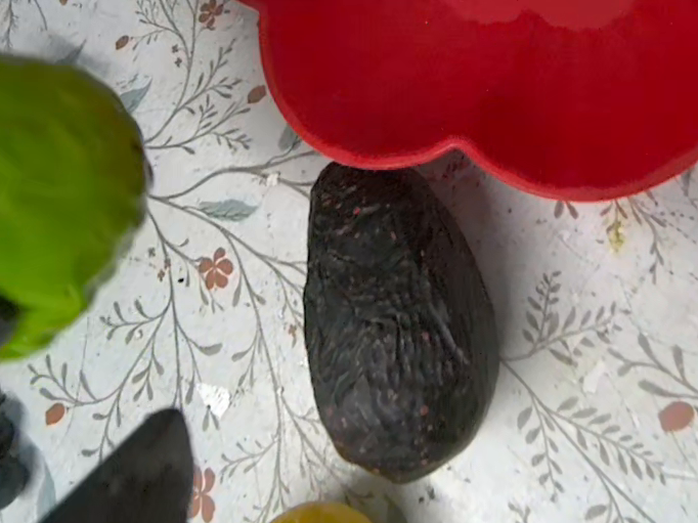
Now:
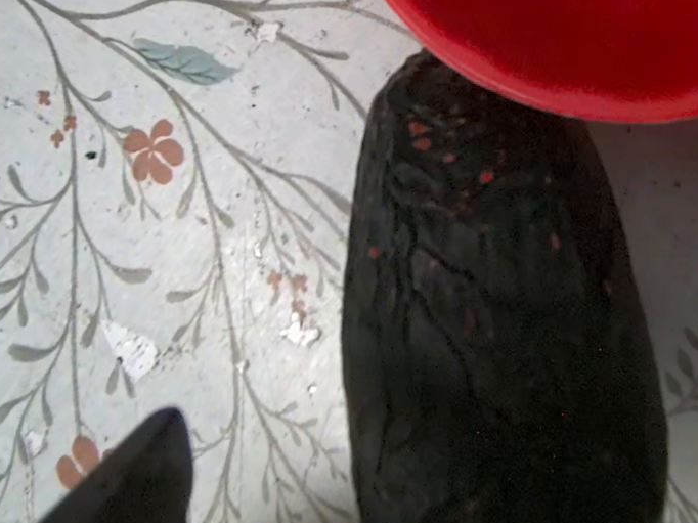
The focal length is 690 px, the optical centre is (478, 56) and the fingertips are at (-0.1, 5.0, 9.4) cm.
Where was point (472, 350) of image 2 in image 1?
[354, 298]
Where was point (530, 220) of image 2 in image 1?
[379, 227]
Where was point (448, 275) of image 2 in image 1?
[341, 263]
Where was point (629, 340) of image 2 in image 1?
[437, 278]
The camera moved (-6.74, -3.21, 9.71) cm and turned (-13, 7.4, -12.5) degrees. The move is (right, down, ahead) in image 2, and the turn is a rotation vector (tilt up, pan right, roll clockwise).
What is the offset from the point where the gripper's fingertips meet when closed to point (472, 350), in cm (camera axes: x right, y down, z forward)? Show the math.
In image 1: (354, 298)
Lens distortion: small
Without the rotation = (354, 298) rotated by (13, -7.4, 12.5) degrees = (235, 98)
Parallax in y = 98 - 350 = -252 px
Pixels from centre = 98 - 56 = 42 px
Depth = (focal length * move down - pixels from centre * move ahead) / parallax = (690 * (-3.21) - 42 * 9.71) / (-252) = (-2214.9 - 407.82) / (-252) = -2622.72 / (-252) = 10.4 cm
Right of the camera: about -0.1 cm
Down from the camera: about 4.2 cm
From the fingertips = (right, down, depth) - fingertips = (-0.1, 4.2, 10.4) - (-0.1, 5.0, 9.4) = (0.0, -0.8, 1.0) cm
Between the fingers? maybe
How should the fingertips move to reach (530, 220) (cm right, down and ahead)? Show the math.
In image 1: (379, 227)
Lens distortion: small
Without the rotation = (379, 227) rotated by (13, -7.4, 12.5) degrees = (272, 36)
Parallax in x = 272 - 530 = -258 px
Pixels from centre = 272 - 478 = -206 px
Depth = (focal length * move right - pixels from centre * move ahead) / parallax = (690 * (-6.74) - (-206) * 9.71) / (-258) = (-4650.6 - (-2000.26)) / (-258) = -2650.34 / (-258) = 10.3 cm
Right of the camera: about 0.8 cm
Down from the camera: about 2.3 cm
From the fingertips = (right, down, depth) - fingertips = (0.8, 2.3, 10.3) - (-0.1, 5.0, 9.4) = (0.9, -2.7, 0.9) cm
Between the fingers? no
